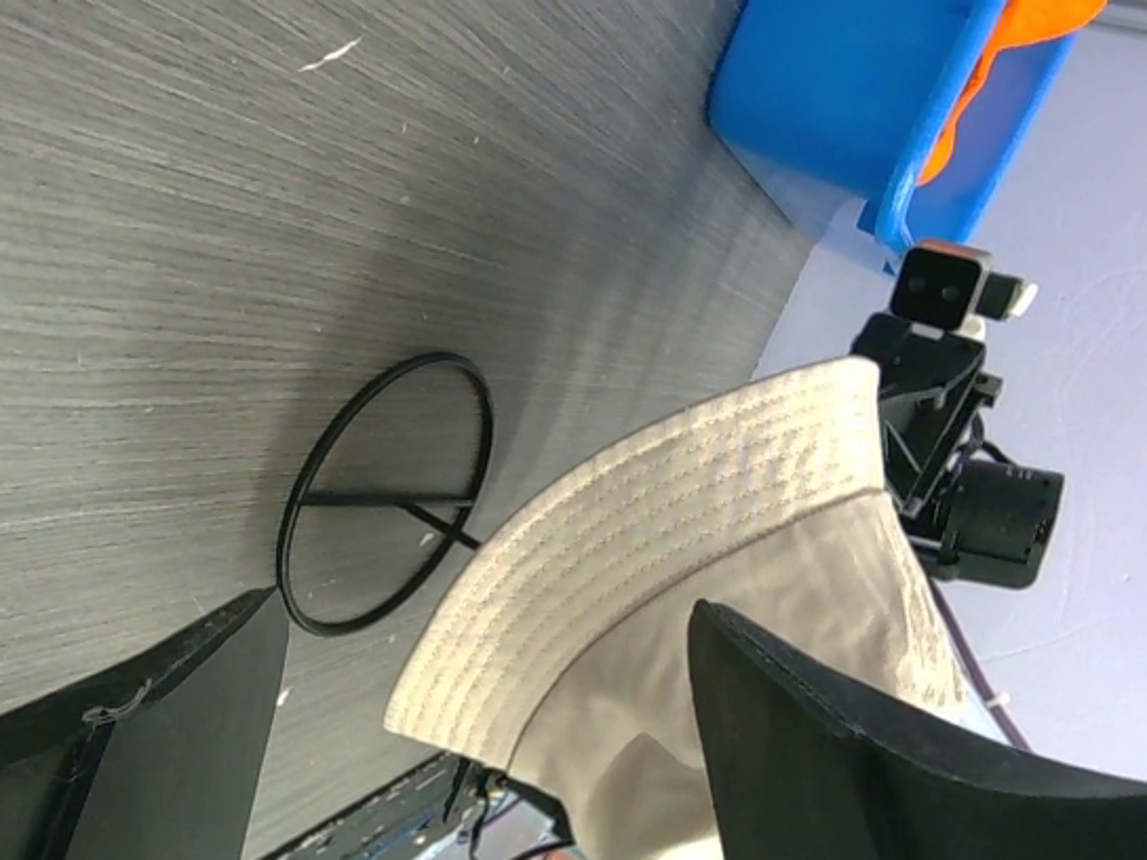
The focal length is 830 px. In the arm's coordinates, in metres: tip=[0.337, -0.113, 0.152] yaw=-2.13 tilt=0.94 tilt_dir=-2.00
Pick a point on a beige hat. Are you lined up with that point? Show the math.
Beige hat: pixel (745, 504)
Where the gripper would land if it went straight down: (37, 338)
Error right in the image ≈ 0.124 m
Error up in the image ≈ -0.064 m
Image right, in the arm's axes = (cos(yaw), sin(yaw)) = (cos(-2.13), sin(-2.13)) = (-0.531, -0.848)
Image up, in the arm's axes = (-sin(yaw), cos(yaw)) = (0.848, -0.531)
Move = error right × image right + error up × image up = 0.124 × (-0.531, -0.848) + (-0.064) × (0.848, -0.531) = (-0.120, -0.071) m
Target = tip + move = (0.337, -0.113) + (-0.120, -0.071) = (0.217, -0.184) m
Length of the move = √((-0.120)² + (-0.071)²) = 0.139 m
Lined up (within 0.02 m)? 0.139 ≥ 0.02, so no
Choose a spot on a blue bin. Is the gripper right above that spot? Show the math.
Blue bin: pixel (836, 93)
Where the gripper would land if it went straight down: (37, 338)
Error right in the image ≈ 0.376 m
Error up in the image ≈ -0.018 m (measured parallel to the ground, though from here the point appears above the landing spot)
Image right, in the arm's axes = (cos(yaw), sin(yaw)) = (cos(-2.13), sin(-2.13)) = (-0.531, -0.848)
Image up, in the arm's axes = (-sin(yaw), cos(yaw)) = (0.848, -0.531)
Move = error right × image right + error up × image up = 0.376 × (-0.531, -0.848) + (-0.018) × (0.848, -0.531) = (-0.215, -0.309) m
Target = tip + move = (0.337, -0.113) + (-0.215, -0.309) = (0.122, -0.422) m
Length of the move = √((-0.215)² + (-0.309)²) = 0.376 m
Lined up (within 0.02 m)? 0.376 ≥ 0.02, so no
